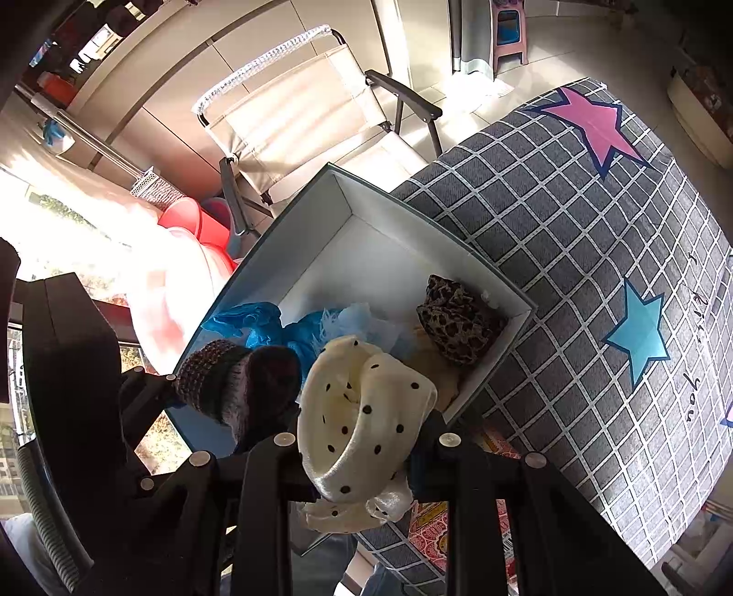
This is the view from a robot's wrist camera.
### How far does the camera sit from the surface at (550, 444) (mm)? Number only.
231

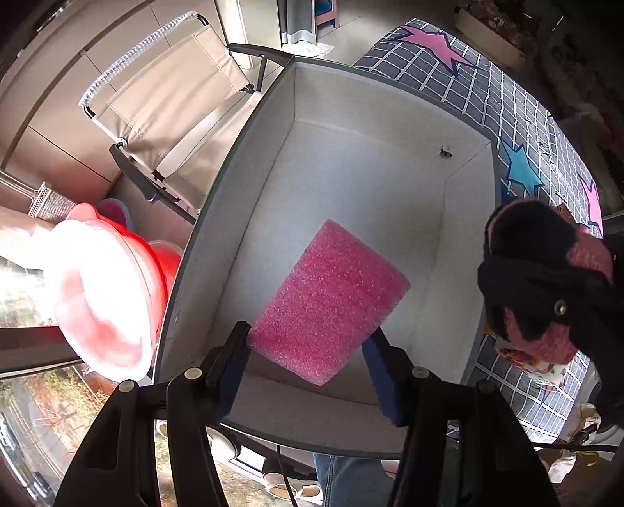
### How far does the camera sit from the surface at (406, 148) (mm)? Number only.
229

